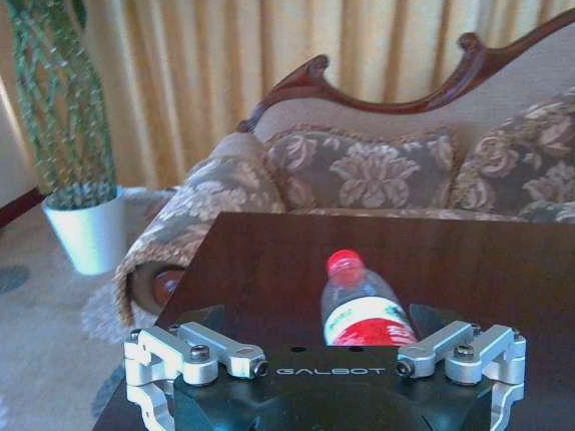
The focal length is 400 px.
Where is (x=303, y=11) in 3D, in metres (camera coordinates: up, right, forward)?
(1.010, 0.078, 1.955)

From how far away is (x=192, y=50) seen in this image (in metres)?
2.08

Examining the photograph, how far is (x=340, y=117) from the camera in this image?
1.55 m

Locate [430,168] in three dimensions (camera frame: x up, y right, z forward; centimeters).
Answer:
(16.8, 51.6, 141.0)

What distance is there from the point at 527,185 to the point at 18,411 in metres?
1.78

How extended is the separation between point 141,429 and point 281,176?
1185mm

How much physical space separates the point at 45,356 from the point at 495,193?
1.68 metres

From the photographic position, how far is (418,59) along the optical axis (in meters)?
1.98

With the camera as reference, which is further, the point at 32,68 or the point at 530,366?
the point at 32,68

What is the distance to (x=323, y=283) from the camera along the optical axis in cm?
40.2

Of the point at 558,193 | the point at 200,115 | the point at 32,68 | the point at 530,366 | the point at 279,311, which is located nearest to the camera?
the point at 530,366

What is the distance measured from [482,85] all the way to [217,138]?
1.40 metres

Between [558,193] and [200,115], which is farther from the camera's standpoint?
[200,115]

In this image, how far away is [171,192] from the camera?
2475 millimetres

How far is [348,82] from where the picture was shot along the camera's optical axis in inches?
82.12

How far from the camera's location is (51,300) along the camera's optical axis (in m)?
1.68

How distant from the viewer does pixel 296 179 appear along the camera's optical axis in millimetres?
1407
